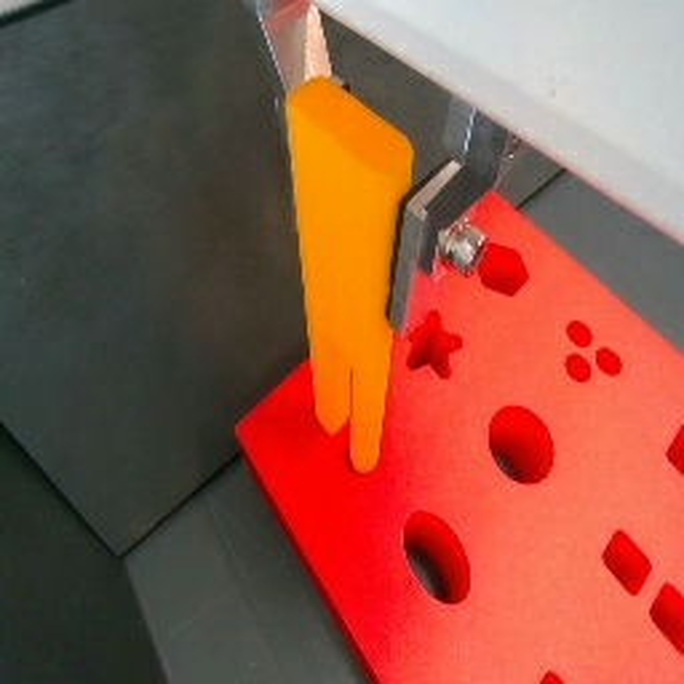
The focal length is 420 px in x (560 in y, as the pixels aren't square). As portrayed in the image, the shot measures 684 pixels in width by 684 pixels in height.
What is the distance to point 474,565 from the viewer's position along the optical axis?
0.202 m

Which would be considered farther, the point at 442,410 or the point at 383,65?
the point at 383,65

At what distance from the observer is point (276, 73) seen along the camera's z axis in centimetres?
11.9

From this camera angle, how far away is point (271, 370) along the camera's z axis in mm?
278

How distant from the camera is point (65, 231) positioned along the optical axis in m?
0.213

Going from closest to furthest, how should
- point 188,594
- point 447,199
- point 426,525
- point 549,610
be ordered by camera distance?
point 447,199 < point 549,610 < point 426,525 < point 188,594

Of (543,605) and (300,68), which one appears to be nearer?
(300,68)

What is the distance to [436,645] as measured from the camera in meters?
0.188

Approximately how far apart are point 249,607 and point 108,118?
21.5 centimetres

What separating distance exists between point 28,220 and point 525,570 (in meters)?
0.276

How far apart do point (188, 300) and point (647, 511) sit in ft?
0.864

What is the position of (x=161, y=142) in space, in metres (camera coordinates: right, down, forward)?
(-0.095, -0.084, 0.230)

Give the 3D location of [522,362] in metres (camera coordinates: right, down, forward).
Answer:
(0.113, 0.008, 0.250)

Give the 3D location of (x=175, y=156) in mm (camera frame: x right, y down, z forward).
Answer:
(-89, -79, 234)

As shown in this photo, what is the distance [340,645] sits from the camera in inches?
9.09

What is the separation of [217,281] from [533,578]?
0.684ft

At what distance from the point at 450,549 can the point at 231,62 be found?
0.781 feet

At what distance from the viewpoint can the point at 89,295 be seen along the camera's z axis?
8.77 inches

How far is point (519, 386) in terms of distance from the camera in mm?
243

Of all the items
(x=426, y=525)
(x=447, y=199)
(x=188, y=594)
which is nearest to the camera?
(x=447, y=199)

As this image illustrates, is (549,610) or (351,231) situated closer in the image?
(351,231)

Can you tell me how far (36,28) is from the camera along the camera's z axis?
0.645ft

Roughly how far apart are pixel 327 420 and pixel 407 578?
7.0cm
